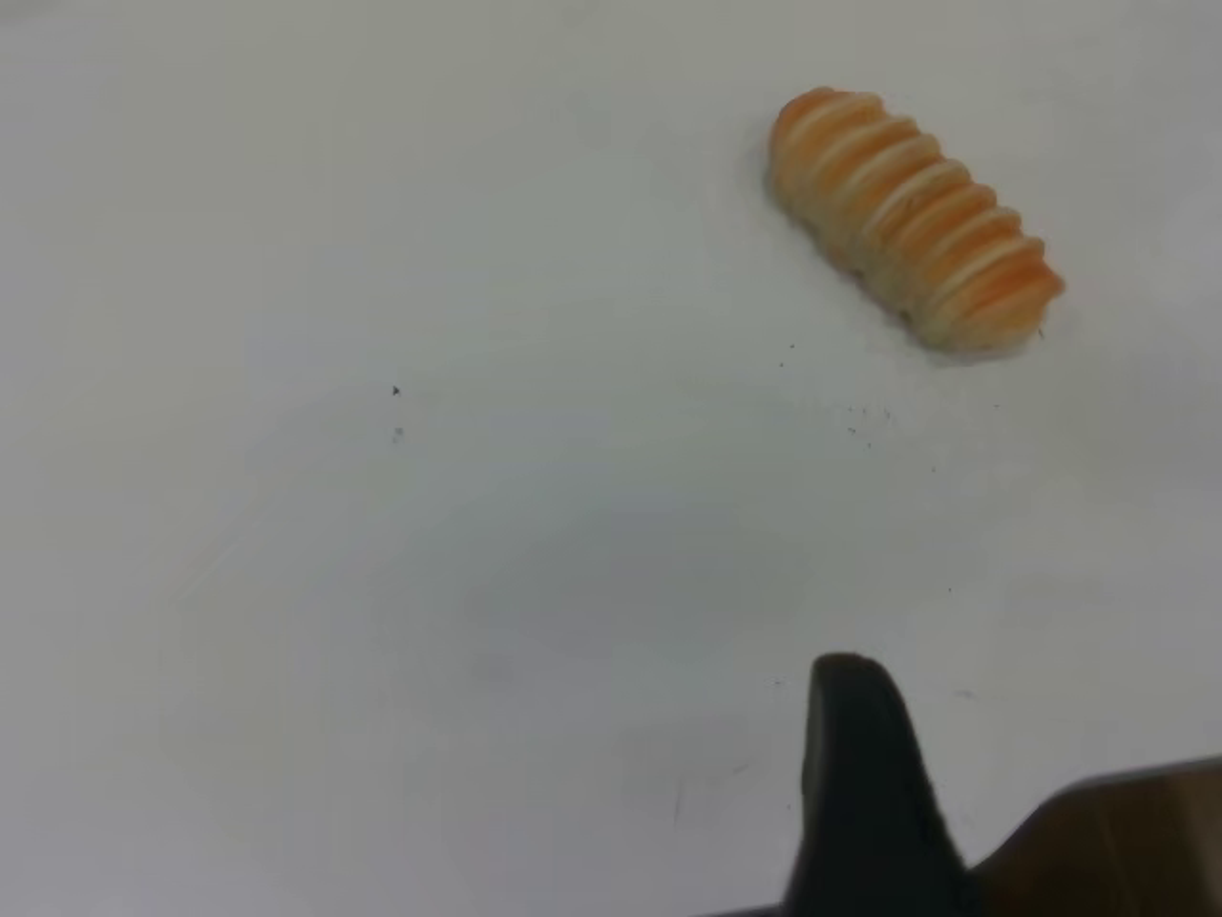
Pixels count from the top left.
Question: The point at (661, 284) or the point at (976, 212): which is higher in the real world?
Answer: the point at (976, 212)

